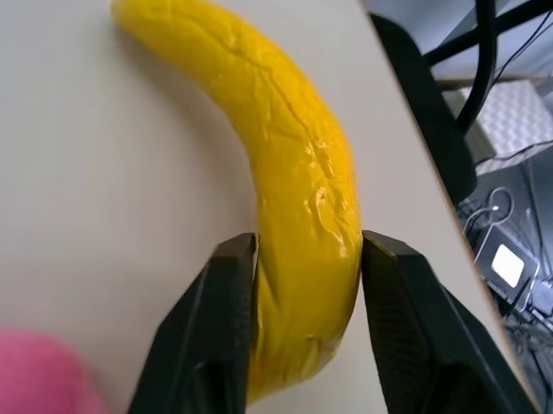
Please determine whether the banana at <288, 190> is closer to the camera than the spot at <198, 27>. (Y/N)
Y
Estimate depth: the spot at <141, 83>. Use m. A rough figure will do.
0.15 meters
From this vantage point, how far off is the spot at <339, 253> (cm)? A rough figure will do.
8 centimeters
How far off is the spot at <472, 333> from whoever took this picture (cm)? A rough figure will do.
6 centimeters
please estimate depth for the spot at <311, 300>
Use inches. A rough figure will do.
3 inches
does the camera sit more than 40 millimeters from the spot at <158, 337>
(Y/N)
Y
